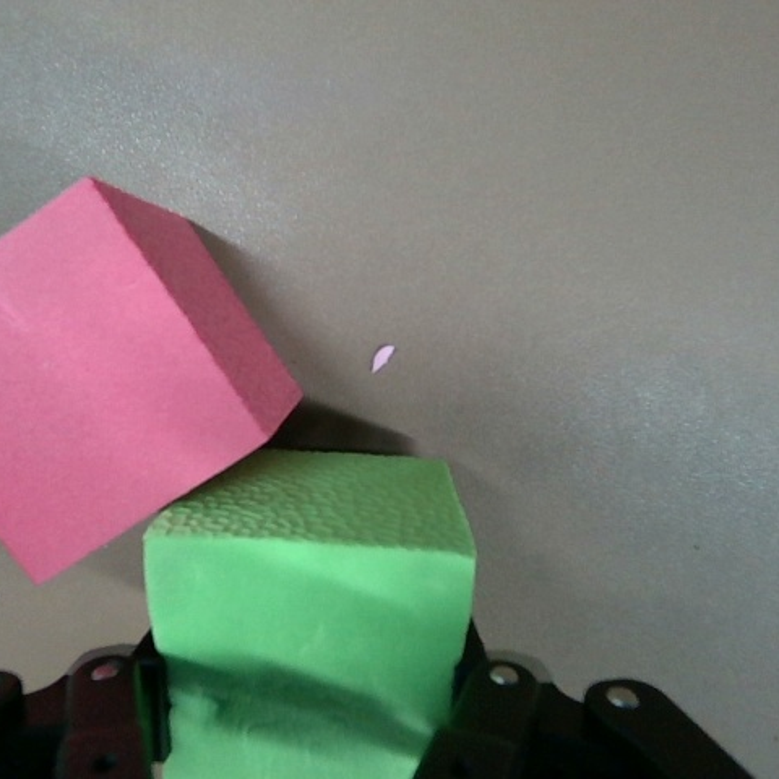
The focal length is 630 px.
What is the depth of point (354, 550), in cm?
11.0
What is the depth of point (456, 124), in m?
0.169
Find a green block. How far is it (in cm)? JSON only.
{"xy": [310, 580], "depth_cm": 11.2}
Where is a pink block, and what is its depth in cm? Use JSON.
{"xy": [86, 372], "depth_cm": 12.0}
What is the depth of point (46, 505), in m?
0.124
